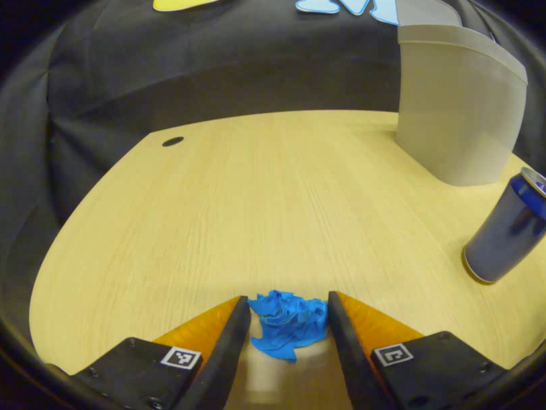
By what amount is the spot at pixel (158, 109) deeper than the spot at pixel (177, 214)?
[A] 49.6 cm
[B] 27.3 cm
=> [B] 27.3 cm
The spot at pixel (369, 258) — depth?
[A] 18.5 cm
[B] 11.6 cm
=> [A] 18.5 cm
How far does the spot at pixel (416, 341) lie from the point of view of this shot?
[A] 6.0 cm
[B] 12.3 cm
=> [A] 6.0 cm
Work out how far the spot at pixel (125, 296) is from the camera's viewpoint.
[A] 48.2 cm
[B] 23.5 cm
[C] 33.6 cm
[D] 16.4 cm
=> [D] 16.4 cm
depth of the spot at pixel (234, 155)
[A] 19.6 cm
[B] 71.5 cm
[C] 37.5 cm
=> [C] 37.5 cm
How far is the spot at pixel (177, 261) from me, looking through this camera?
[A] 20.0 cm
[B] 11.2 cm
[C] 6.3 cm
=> [A] 20.0 cm
